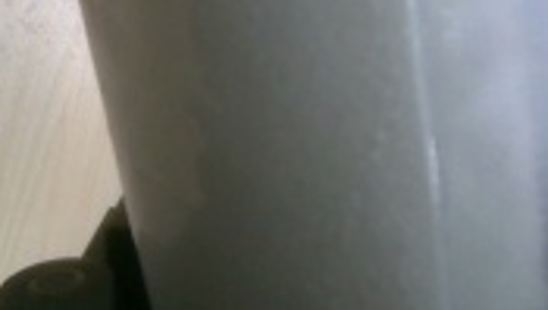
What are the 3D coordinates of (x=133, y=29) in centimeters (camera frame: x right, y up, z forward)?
(-1.4, 1.2, 6.5)

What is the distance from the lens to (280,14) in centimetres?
6.0

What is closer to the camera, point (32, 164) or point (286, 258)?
point (286, 258)

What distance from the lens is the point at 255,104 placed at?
0.063 m

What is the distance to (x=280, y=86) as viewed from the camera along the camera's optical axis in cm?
6.2

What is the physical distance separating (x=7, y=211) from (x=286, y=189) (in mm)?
238

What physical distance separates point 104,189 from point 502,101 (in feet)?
1.000

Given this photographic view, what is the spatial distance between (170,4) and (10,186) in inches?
9.16

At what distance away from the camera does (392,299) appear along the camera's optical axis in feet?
0.217

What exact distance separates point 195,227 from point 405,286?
21 millimetres

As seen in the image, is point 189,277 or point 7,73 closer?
point 189,277

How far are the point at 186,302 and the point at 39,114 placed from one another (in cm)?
22.7

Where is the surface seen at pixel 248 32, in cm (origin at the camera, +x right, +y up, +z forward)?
(-0.2, 1.1, 6.1)

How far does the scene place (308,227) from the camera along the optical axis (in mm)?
65

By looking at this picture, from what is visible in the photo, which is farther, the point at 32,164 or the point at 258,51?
the point at 32,164

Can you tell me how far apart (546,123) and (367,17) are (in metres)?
0.021

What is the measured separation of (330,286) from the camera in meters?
0.066

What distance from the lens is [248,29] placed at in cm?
6.1

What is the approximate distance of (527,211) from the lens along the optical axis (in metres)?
0.066

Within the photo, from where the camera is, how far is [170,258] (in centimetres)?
7.1

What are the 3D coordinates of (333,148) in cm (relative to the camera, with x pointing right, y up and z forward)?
(0.6, 0.1, 6.3)
